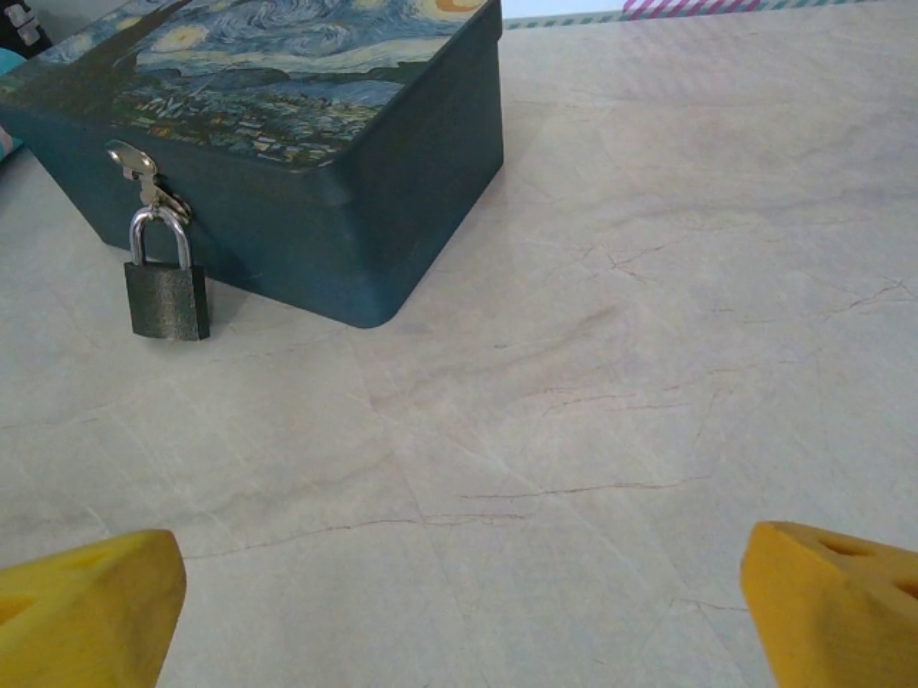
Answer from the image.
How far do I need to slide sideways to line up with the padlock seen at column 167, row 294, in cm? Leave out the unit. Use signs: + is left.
+10.9

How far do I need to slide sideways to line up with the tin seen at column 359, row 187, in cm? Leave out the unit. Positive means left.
+3.0

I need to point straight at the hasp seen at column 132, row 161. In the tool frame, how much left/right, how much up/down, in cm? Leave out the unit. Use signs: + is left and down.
+11.2, -4.5

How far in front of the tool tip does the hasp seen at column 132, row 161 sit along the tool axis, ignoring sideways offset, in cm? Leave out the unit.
13.1

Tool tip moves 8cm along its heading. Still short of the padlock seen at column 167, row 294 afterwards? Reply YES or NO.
YES

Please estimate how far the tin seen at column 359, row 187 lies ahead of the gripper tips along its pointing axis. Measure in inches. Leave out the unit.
4.2

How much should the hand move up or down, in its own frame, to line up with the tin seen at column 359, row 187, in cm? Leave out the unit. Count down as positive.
-4.0

